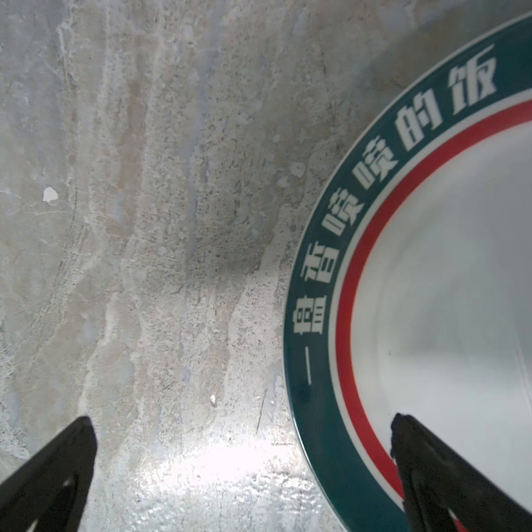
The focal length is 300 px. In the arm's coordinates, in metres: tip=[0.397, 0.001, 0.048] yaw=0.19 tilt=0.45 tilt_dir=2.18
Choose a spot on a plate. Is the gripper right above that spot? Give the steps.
Plate: pixel (471, 298)
Going straight down, the gripper lands at: (258, 372)
Error right in the picture ≈ 0.085 m
Error up in the picture ≈ 0.037 m
Picture right, in the arm's axes = (cos(yaw), sin(yaw)) = (cos(0.19), sin(0.19)) = (0.982, 0.189)
Picture up, in the arm's axes = (-sin(yaw), cos(yaw)) = (-0.189, 0.982)
Move = error right × picture right + error up × picture up = 0.085 × (0.982, 0.189) + 0.037 × (-0.189, 0.982) = (0.076, 0.052) m
Target = tip + move = (0.397, 0.001) + (0.076, 0.052) = (0.473, 0.053) m
Distance to move = √(0.076² + 0.052²) = 0.092 m
Lined up (within 0.02 m)? 0.092 ≥ 0.02, so no
